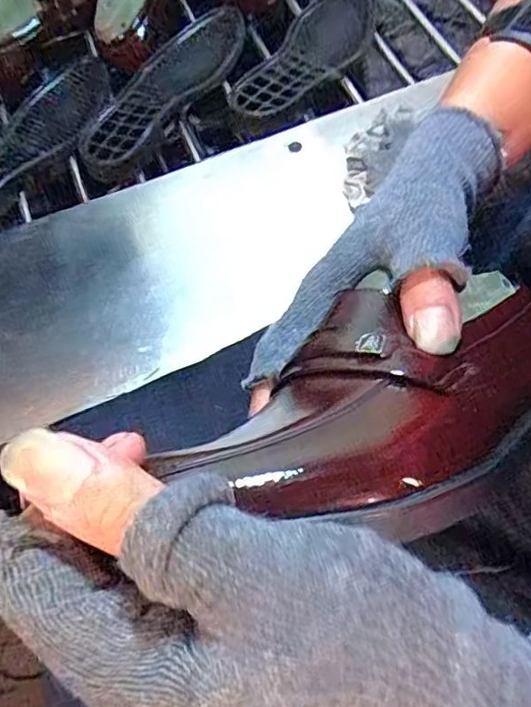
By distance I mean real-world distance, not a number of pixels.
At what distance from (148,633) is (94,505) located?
0.036m

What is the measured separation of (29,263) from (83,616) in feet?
1.487

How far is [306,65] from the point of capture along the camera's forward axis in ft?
2.160

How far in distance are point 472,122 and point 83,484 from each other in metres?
0.285

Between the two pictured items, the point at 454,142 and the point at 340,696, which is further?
the point at 454,142

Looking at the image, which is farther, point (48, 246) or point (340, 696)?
point (48, 246)

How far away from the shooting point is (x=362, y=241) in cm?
28.2

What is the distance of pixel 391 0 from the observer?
829 mm

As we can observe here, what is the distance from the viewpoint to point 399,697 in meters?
0.135

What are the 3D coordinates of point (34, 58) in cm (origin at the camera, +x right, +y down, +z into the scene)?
(-28.4, -36.2, 71.8)

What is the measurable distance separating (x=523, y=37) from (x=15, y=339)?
439mm

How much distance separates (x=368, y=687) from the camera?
5.25 inches

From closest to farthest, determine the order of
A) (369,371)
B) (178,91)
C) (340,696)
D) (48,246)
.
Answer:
(340,696), (369,371), (48,246), (178,91)

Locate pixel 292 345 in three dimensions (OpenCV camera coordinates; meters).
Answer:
(0.013, -0.003, 0.276)

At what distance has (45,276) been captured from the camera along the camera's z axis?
531 millimetres

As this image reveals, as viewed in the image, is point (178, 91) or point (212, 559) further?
point (178, 91)

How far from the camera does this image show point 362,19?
0.691 metres

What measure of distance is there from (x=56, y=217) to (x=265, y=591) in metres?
0.510

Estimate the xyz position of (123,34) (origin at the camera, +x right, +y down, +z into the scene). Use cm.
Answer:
(-16.1, -36.2, 66.6)

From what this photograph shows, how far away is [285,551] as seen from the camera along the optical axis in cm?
14.1

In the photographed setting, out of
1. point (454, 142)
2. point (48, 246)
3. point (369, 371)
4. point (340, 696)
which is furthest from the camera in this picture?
point (48, 246)

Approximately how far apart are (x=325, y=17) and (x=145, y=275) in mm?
400

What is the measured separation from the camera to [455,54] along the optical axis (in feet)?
2.672
